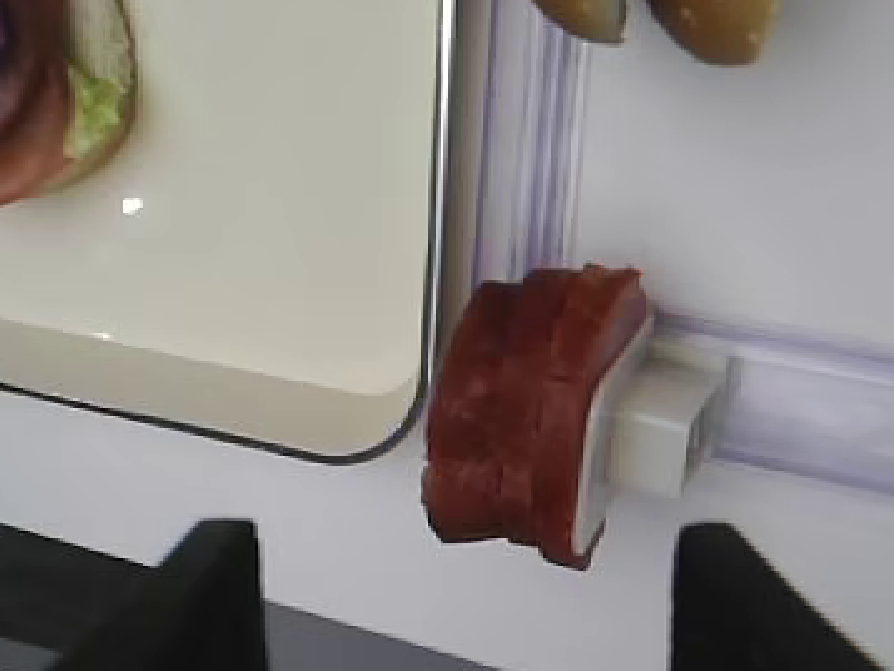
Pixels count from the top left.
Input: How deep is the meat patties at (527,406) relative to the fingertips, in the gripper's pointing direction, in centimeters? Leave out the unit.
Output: 12
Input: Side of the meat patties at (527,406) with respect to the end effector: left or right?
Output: right
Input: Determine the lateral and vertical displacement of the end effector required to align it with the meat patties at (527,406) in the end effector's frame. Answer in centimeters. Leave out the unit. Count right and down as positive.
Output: [1, 4]
